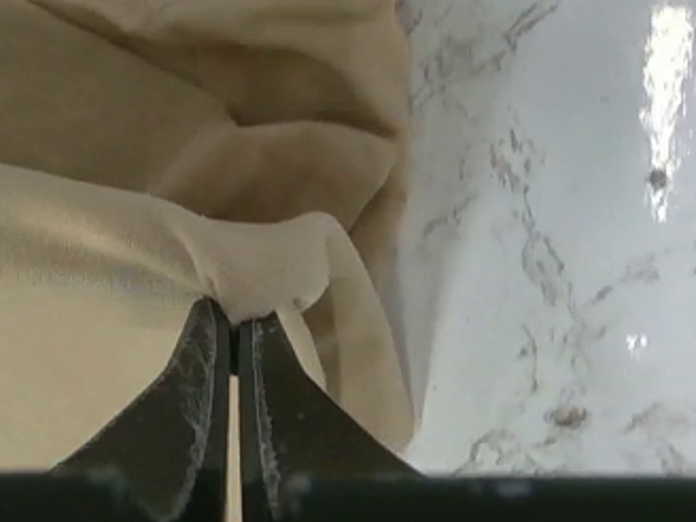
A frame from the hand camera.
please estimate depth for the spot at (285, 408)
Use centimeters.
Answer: About 9.6 centimeters
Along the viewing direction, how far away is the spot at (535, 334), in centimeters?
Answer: About 26.6 centimeters
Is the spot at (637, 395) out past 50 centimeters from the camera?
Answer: No
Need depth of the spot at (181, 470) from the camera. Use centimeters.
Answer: About 7.7 centimeters
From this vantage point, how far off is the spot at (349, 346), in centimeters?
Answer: About 24.9 centimeters
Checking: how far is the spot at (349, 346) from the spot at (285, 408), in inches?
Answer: About 6.0 inches
